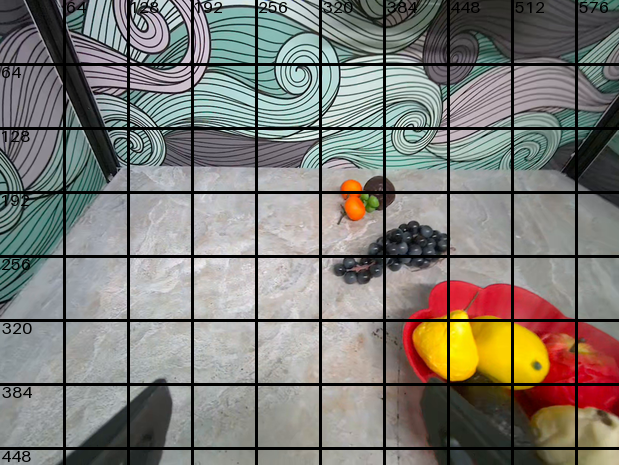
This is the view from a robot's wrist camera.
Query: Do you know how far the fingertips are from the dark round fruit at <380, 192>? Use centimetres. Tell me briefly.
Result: It's 44.6 centimeters.
